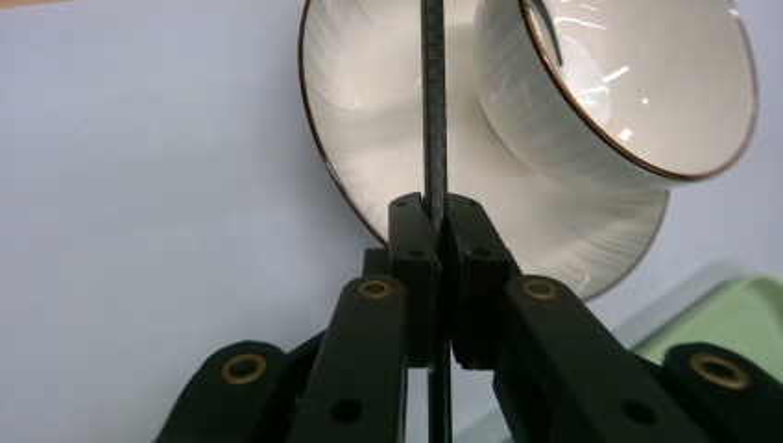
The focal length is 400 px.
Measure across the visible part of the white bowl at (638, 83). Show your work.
Real size ≈ 11.1 cm
Opposite edges: (479, 95), (756, 95)
Apparent size = 756 - 479 = 277 px
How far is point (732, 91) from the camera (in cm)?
16.2
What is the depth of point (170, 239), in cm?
14.3
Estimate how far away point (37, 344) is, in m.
0.125
